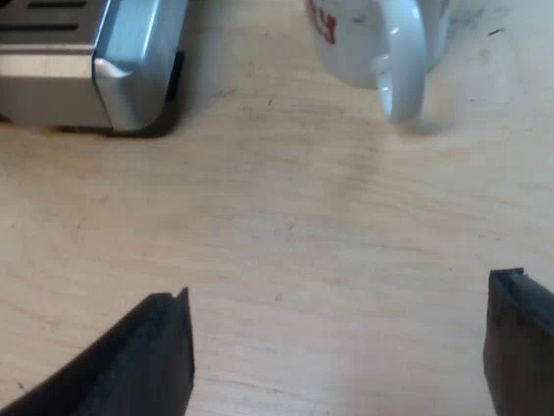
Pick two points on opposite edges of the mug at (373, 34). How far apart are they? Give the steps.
Physical span ≈ 7.5 cm
Endpoints: (314, 34), (446, 34)
Span in pixels = 446 - 314 = 132 px
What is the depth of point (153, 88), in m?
0.331
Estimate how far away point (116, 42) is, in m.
0.316
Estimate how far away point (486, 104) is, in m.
0.342
